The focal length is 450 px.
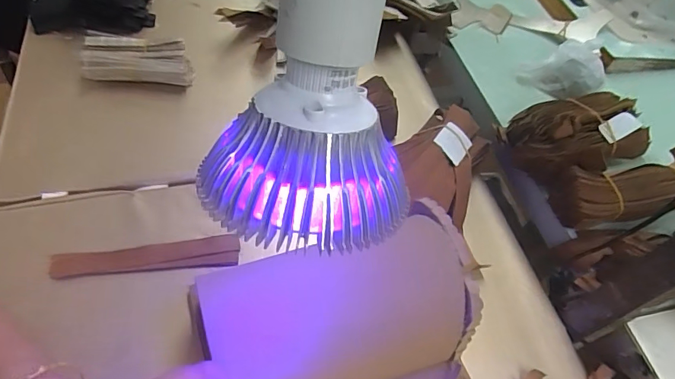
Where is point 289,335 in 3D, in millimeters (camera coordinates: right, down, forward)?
(-34, 103, 318)

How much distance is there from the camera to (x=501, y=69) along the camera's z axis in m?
0.618

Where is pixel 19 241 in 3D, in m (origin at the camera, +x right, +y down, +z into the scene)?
(-0.299, 0.049, 0.424)

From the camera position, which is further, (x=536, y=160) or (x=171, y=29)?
(x=171, y=29)

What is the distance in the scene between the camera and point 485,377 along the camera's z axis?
40.2 centimetres

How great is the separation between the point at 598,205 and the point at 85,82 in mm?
584

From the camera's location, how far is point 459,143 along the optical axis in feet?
1.580

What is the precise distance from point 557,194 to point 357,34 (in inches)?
15.43

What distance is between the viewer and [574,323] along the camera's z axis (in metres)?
0.426

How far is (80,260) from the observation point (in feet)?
1.371

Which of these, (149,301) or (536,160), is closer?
(149,301)

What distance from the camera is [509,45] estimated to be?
0.647 metres

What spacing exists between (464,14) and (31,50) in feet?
1.900

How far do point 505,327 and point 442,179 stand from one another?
15.5cm

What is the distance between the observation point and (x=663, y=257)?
33.1 centimetres

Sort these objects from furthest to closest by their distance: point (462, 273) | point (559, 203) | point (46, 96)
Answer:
point (46, 96)
point (559, 203)
point (462, 273)

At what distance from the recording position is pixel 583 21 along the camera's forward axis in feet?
2.094

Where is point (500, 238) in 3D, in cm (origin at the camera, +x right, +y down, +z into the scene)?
(17.5, 5.2, 48.2)

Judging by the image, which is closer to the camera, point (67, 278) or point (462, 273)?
point (462, 273)

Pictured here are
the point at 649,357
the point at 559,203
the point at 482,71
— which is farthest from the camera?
the point at 482,71

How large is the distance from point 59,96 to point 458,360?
52.5 centimetres

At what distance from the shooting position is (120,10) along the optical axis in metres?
0.605

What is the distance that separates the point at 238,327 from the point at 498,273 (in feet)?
0.909
